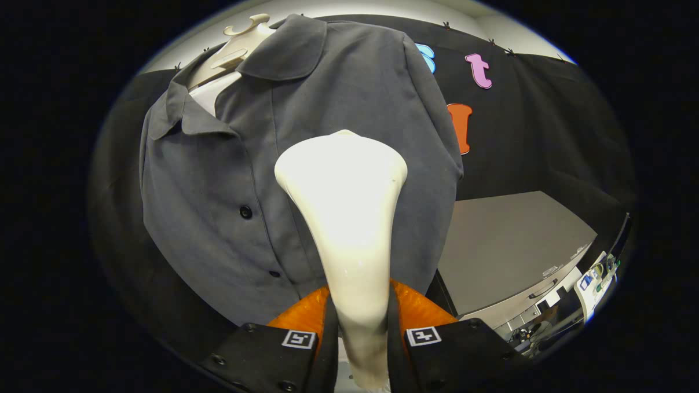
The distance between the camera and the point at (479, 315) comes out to 18.0cm.
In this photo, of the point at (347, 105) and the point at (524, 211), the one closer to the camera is the point at (347, 105).
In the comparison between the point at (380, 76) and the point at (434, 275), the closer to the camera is the point at (380, 76).
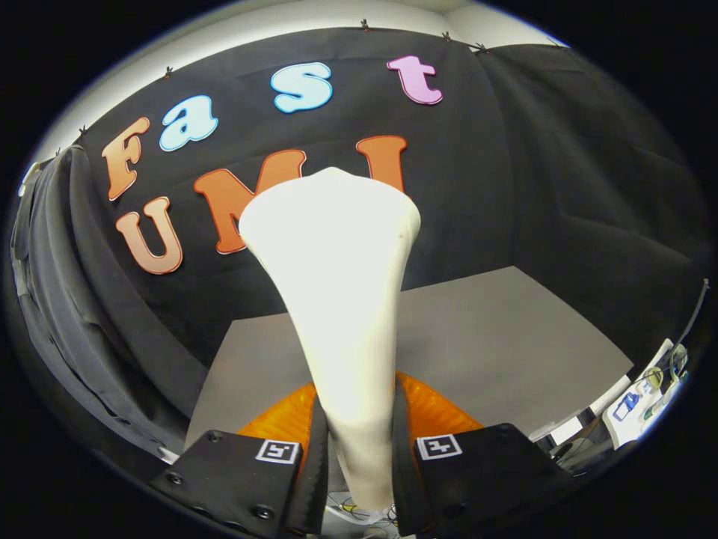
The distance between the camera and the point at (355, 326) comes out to 9.6cm.
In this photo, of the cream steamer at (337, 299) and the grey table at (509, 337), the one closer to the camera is the cream steamer.
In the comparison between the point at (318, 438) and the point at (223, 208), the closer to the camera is the point at (318, 438).
